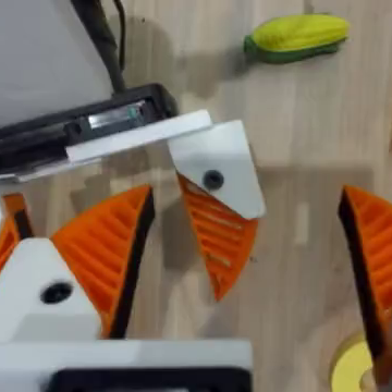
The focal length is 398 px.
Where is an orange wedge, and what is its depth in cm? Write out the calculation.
Position in the image: (215, 245)
Edge pixels: (196, 238), (253, 219)
Span in the image = sqrt((253 - 196)^2 + (238 - 219)^2) = 60 px
Real span ≈ 3.4 cm
Distance = focal length * real span / span in the image = 398 * 3.4 / 60 = 22.6 cm
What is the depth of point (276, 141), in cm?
38.1
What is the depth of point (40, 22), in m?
0.151
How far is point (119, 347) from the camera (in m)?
0.099
